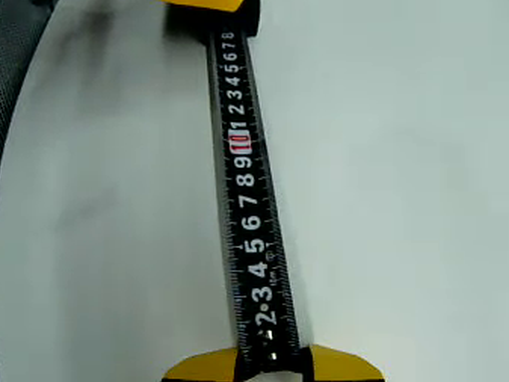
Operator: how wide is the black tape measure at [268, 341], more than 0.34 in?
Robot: yes
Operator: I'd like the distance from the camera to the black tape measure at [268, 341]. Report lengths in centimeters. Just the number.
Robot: 10.5
